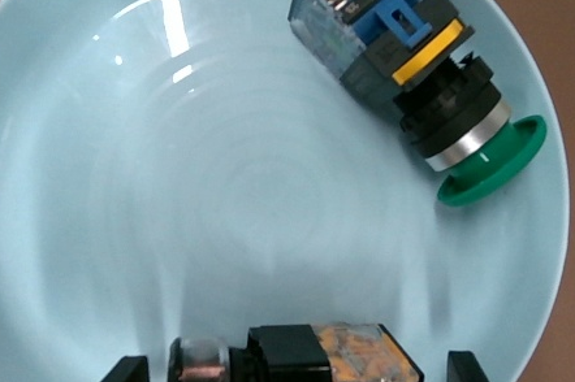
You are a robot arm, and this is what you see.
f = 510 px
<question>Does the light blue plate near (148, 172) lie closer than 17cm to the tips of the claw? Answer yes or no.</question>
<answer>Yes</answer>
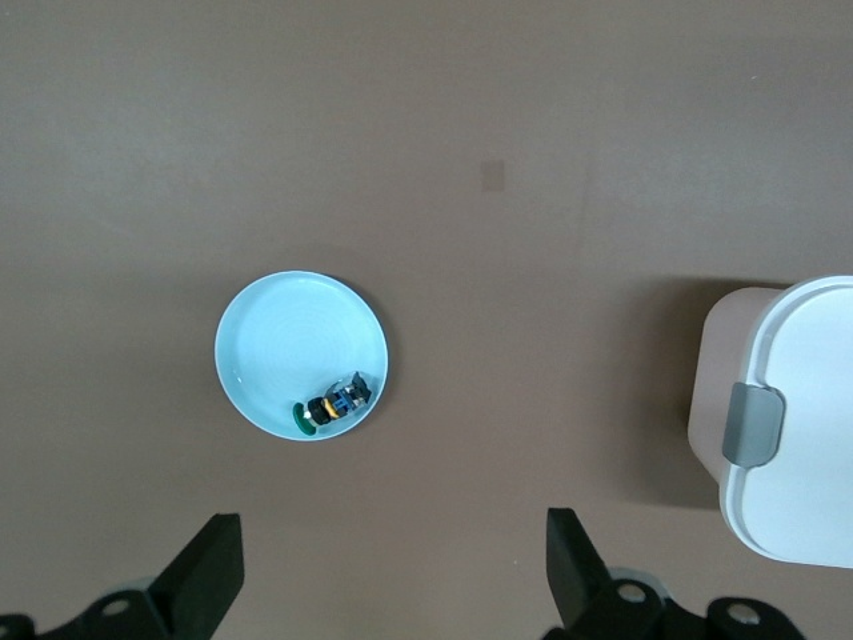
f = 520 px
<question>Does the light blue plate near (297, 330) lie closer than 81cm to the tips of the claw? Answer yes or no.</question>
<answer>Yes</answer>
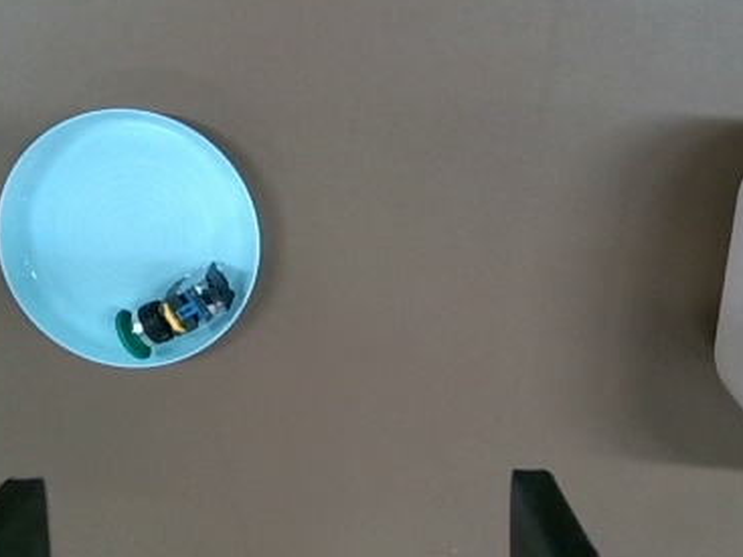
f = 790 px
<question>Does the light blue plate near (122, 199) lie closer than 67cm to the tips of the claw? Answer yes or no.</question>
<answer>Yes</answer>
